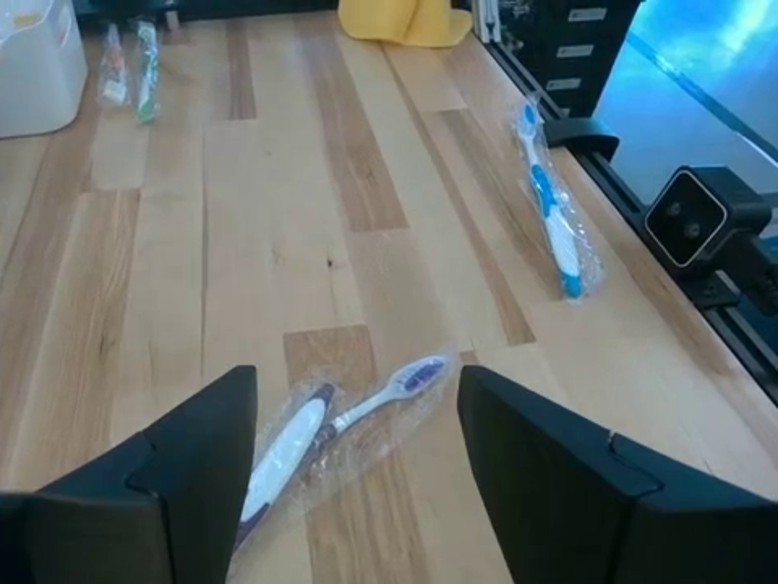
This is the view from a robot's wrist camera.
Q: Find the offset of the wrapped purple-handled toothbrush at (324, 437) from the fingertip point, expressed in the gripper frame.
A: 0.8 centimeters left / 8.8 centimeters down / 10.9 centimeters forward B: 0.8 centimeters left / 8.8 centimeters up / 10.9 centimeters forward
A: A: 0.8 centimeters left / 8.8 centimeters down / 10.9 centimeters forward
